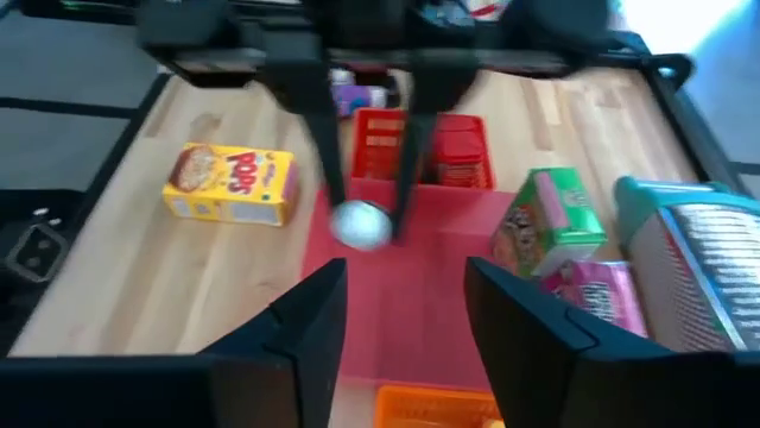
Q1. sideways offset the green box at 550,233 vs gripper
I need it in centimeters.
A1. Right by 12cm

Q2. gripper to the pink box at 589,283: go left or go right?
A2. Right

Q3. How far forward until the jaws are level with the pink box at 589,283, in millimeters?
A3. ~133mm

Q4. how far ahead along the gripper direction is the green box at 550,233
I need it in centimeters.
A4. ~18cm

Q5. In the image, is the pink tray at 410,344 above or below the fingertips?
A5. Below

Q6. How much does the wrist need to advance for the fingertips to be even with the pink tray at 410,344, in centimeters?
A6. ~20cm

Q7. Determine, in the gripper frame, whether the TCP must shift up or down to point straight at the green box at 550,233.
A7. Down

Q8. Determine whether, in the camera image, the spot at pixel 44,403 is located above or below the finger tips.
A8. Below

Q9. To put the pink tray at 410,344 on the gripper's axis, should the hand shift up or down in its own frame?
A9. Down

